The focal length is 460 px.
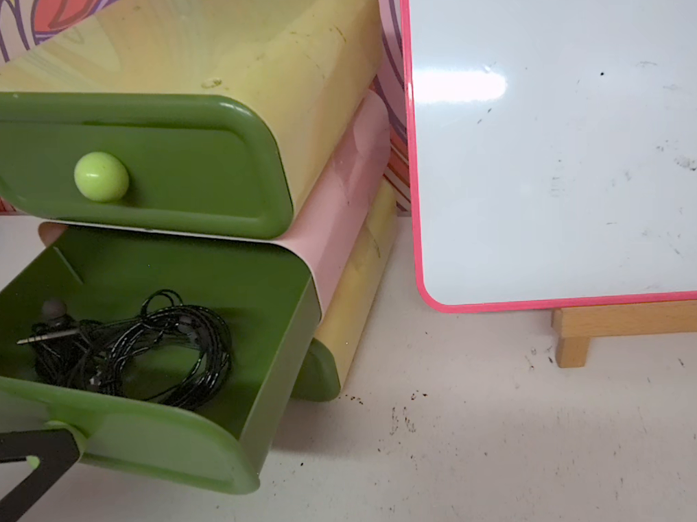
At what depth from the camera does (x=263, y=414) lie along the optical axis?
22.9 cm

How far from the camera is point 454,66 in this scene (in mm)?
310

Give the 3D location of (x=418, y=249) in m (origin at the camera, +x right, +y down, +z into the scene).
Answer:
(0.052, -0.007, 0.333)

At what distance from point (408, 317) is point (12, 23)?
1.653 feet

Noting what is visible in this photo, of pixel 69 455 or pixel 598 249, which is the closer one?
pixel 69 455

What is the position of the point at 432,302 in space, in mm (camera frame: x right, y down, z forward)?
(64, 30, 340)

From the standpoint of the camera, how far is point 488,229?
1.064 feet

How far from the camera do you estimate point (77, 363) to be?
0.301m

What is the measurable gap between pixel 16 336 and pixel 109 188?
136 millimetres

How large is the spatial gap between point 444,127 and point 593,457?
0.233 metres

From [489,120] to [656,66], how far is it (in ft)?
0.362

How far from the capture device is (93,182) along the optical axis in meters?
0.248

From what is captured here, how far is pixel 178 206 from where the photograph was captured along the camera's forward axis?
263 millimetres

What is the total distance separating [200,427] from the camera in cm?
20.2

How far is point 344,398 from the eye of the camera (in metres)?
0.359

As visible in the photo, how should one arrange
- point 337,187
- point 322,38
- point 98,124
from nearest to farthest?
point 98,124 < point 322,38 < point 337,187

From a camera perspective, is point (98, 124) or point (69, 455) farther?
point (98, 124)

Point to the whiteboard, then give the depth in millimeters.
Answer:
[678, 105], 295 millimeters
